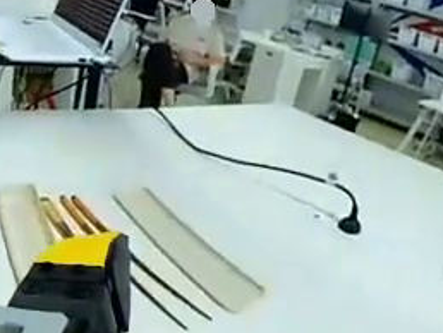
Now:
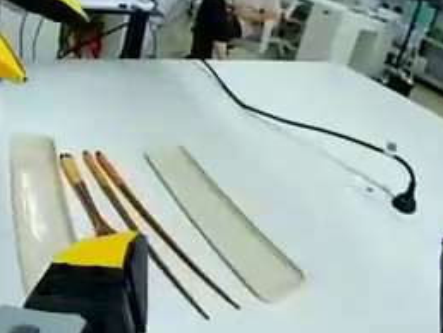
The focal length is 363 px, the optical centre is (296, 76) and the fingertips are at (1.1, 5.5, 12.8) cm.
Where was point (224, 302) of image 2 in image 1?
[196, 315]
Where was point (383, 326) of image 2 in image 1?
[339, 329]
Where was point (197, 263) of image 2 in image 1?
[169, 284]
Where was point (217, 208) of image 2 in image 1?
[182, 238]
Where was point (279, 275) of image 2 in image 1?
[242, 291]
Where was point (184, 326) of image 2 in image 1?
out of view
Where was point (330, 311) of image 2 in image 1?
[290, 318]
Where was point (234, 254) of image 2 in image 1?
[201, 275]
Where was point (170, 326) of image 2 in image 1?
out of view
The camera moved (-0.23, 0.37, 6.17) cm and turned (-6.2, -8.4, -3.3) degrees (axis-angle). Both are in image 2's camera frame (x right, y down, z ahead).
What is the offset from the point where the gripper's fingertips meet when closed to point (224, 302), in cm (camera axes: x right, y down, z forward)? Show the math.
In image 1: (196, 315)
Lens distortion: too large to triangulate
Estimated depth: about 24.7 cm
Right of the camera: about -5.8 cm
Down from the camera: about 18.2 cm
From the fingertips = (right, down, depth) - fingertips = (-5.8, 18.2, 24.7) - (1.1, 5.5, 12.8) = (-6.9, 12.7, 11.9) cm
Between the fingers? no
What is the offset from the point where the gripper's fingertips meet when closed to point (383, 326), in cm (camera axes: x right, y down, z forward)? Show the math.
In image 1: (339, 329)
Lens distortion: large, but it mostly cancels out here
With the camera's turn undone = (339, 329) rotated by (6.2, 8.4, 3.3) degrees = (376, 283)
Disparity in y = 283 - 326 = -43 px
Pixels from centre = 283 - 76 = 207 px
Depth = (focal length * move down - pixels from centre * move ahead) / disparity = (363 * 0.37 - 207 * 6.17) / (-43) = (134.31 - 1277.19) / (-43) = -1142.88 / (-43) = 26.6 cm
Right of the camera: about 8.0 cm
Down from the camera: about 22.8 cm
From the fingertips = (right, down, depth) - fingertips = (8.0, 22.8, 26.6) - (1.1, 5.5, 12.8) = (6.9, 17.3, 13.8) cm
Between the fingers? no
